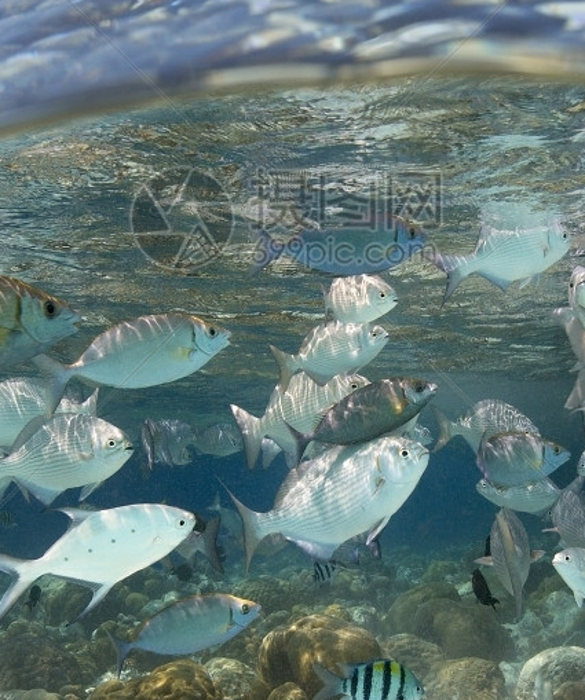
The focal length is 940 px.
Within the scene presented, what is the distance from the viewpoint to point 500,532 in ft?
24.8

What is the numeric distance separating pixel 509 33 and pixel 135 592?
16683 mm

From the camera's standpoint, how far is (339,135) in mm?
8398

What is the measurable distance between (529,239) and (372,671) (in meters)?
3.21

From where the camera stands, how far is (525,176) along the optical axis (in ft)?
35.3

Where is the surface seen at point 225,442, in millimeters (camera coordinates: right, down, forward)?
(-872, 1163, 12370)

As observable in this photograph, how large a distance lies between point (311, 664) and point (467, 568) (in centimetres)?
1401

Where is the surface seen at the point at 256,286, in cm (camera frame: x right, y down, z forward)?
(-68, -121, 1775)

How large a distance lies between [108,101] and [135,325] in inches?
67.3

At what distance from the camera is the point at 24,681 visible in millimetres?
14239

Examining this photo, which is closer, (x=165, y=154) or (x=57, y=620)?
(x=165, y=154)

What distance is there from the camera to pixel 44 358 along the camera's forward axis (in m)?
5.68

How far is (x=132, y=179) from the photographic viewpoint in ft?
33.1

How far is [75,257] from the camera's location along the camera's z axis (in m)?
15.4

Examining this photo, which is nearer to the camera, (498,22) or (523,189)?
(498,22)

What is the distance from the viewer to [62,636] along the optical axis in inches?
701

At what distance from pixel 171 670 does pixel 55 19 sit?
864cm

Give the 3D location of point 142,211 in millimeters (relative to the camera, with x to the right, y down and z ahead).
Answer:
(-1973, -1826, 12183)

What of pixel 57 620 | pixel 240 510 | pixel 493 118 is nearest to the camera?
pixel 240 510

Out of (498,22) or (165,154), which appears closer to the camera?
(498,22)

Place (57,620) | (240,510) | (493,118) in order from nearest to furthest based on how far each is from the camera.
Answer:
(240,510) → (493,118) → (57,620)

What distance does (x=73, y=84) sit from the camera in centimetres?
600

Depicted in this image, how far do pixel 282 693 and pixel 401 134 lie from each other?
6.66 metres
